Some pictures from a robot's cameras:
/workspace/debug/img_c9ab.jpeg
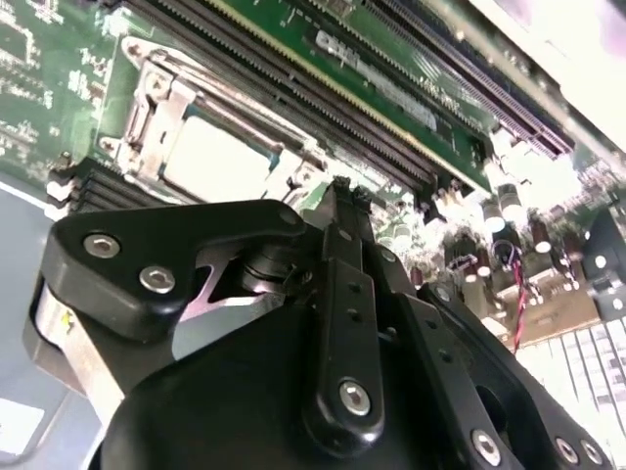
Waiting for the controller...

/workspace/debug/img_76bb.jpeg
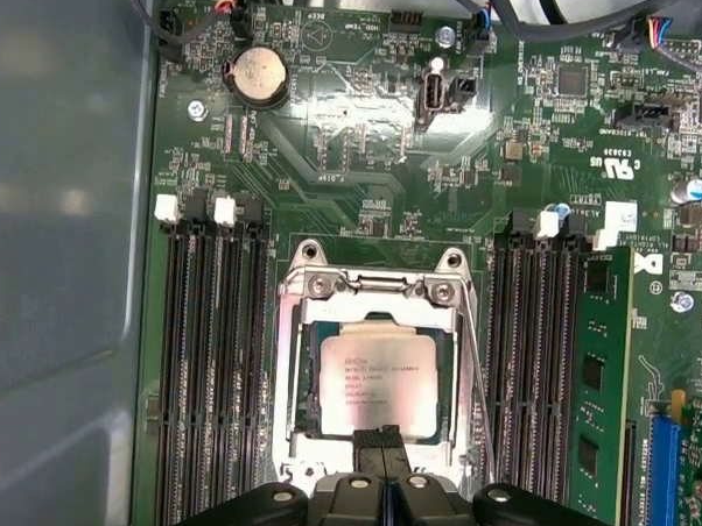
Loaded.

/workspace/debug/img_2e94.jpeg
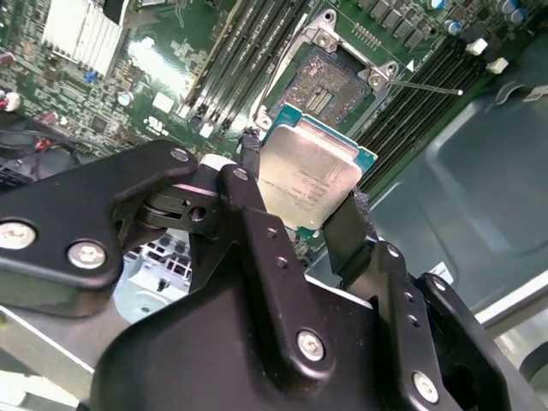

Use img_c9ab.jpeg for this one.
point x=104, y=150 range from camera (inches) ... 7.3
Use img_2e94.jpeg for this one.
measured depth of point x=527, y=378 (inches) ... 11.3
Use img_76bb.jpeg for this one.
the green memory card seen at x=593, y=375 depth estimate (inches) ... 6.4
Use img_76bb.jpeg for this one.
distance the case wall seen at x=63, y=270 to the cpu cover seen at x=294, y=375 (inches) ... 3.3
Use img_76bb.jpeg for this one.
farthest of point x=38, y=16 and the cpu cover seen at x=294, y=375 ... cpu cover seen at x=294, y=375
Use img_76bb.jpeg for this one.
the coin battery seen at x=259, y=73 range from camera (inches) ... 6.8
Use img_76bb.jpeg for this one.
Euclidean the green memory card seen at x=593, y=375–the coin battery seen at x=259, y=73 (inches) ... 6.5
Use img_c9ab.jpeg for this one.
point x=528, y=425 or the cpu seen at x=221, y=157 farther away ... cpu seen at x=221, y=157
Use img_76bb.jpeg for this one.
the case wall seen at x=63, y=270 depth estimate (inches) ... 5.1
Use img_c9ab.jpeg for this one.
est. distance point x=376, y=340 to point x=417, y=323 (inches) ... 0.6
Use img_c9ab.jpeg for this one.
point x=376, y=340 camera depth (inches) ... 3.1
